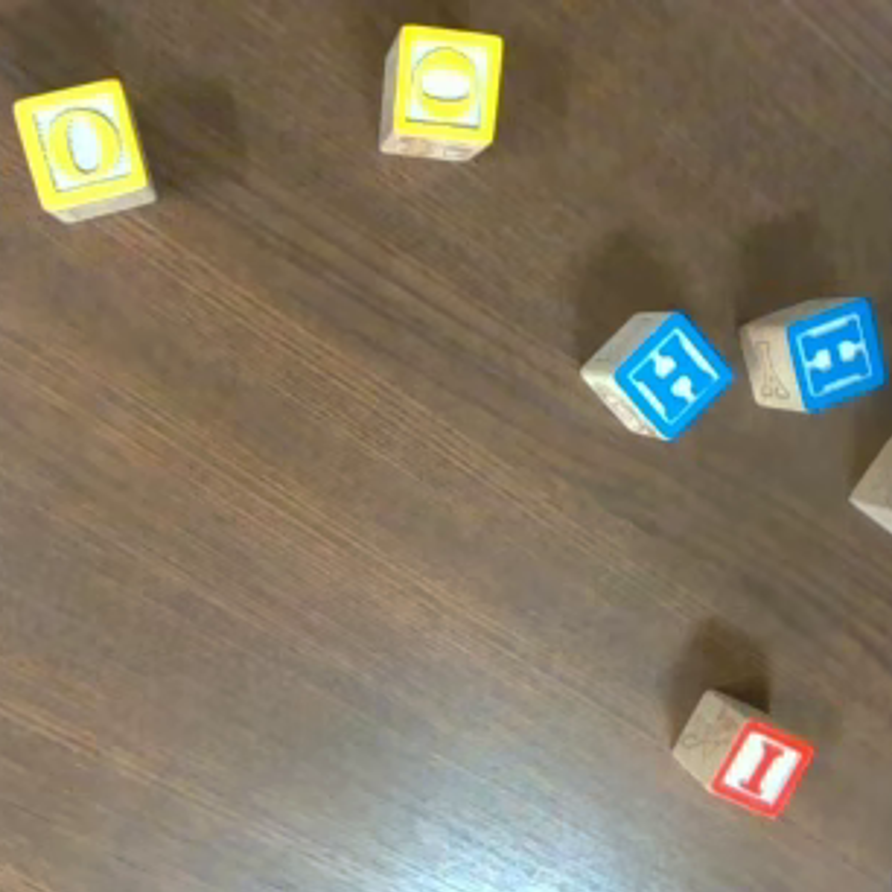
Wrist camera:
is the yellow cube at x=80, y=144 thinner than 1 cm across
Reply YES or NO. NO.
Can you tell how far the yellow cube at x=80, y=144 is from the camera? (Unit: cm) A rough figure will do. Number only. 26
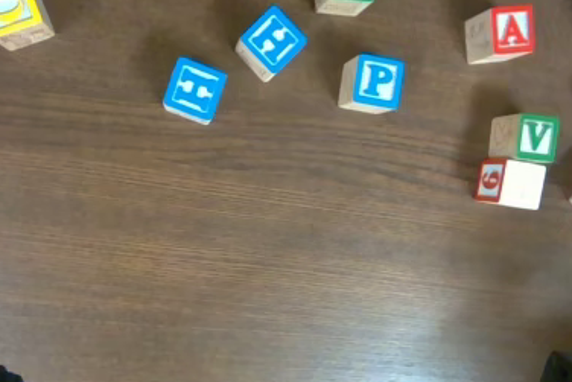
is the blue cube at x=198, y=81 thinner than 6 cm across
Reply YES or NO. YES.
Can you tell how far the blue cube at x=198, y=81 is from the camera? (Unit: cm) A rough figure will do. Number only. 29
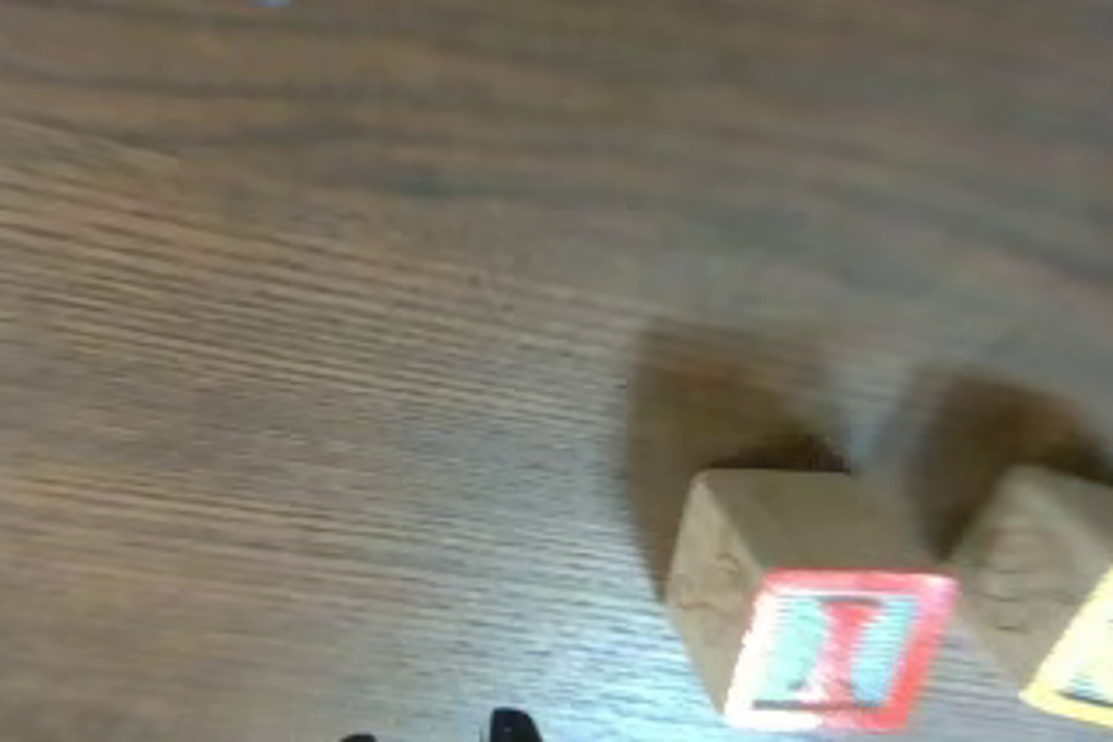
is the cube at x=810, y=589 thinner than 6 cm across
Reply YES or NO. YES.
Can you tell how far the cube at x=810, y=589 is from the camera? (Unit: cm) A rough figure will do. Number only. 17
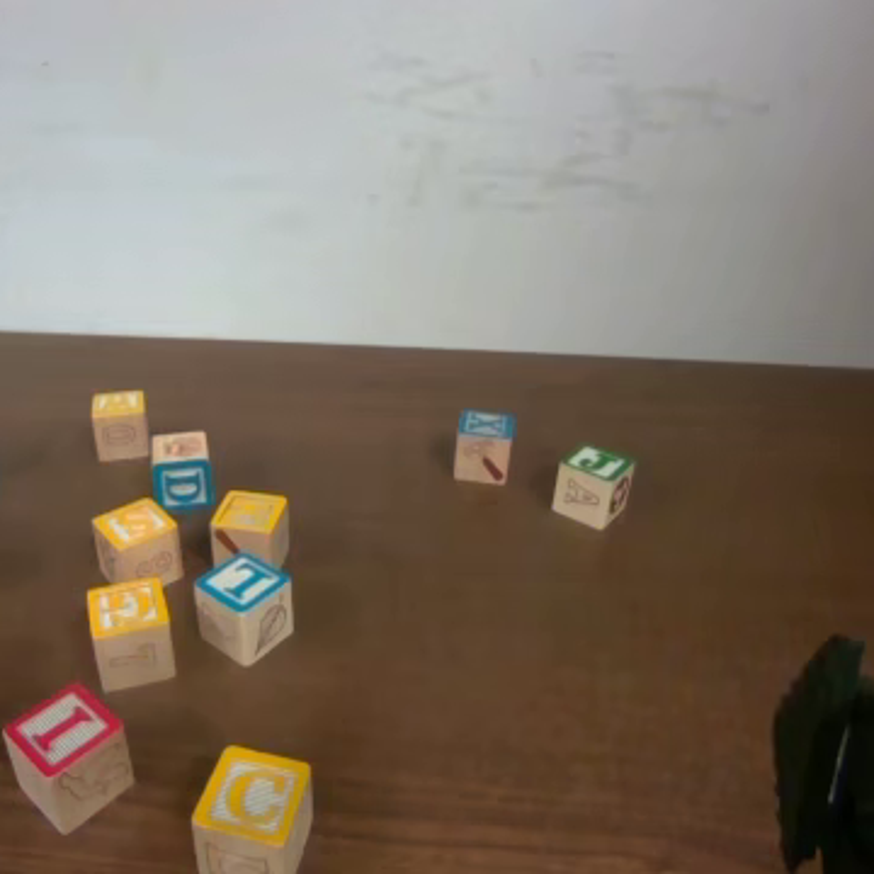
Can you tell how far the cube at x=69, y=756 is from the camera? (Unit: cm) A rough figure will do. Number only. 26
